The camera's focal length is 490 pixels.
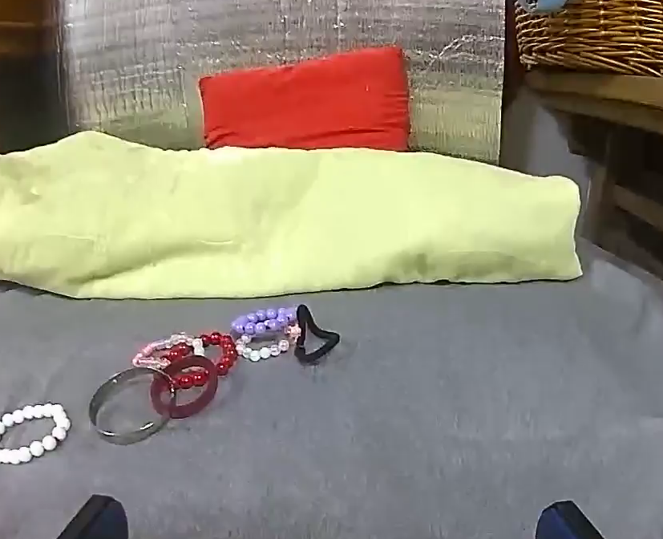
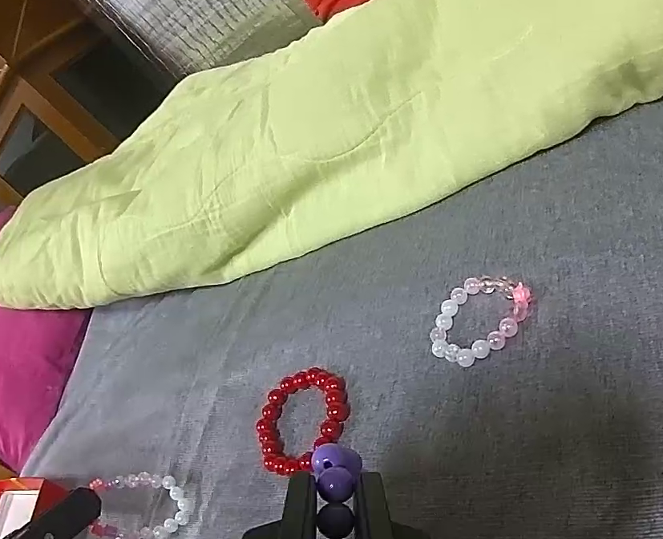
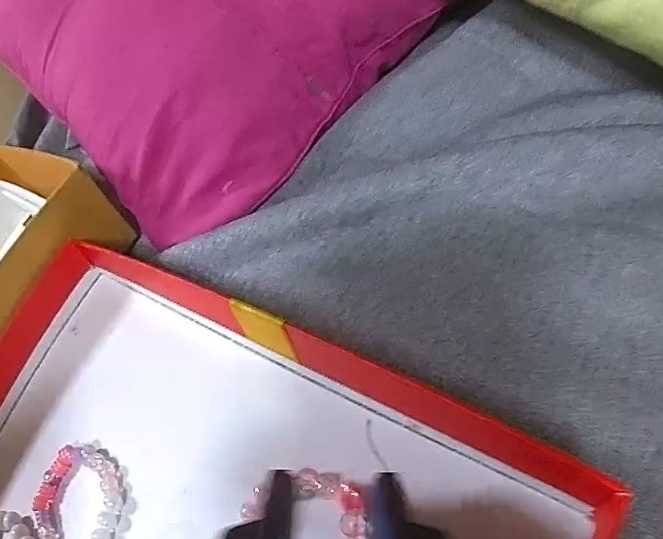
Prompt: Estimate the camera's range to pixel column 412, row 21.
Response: 0.274 m

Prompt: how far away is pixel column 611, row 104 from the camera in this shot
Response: 0.223 m

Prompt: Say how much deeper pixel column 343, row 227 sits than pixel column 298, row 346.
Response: 0.060 m

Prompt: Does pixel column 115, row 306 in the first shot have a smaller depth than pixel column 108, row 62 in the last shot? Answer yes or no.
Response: no

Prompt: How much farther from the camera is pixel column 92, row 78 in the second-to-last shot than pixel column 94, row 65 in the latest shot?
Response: 0.663 m

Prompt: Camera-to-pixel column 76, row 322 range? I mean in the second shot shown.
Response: 0.576 m

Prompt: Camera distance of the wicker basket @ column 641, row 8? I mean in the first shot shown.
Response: 0.466 m

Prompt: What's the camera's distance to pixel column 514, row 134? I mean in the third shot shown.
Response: 0.223 m

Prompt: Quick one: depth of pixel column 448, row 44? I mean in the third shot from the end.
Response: 0.896 m

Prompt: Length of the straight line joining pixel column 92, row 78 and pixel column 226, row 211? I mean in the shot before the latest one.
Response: 0.774 m

